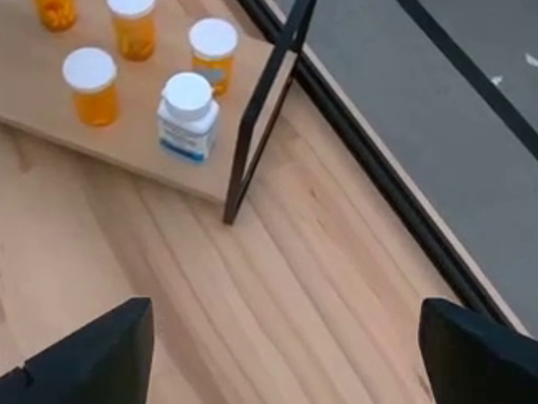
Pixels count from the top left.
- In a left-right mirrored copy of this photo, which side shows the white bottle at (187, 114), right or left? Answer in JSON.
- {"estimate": "right"}
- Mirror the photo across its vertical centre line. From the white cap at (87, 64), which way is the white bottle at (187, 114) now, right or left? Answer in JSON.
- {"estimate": "left"}
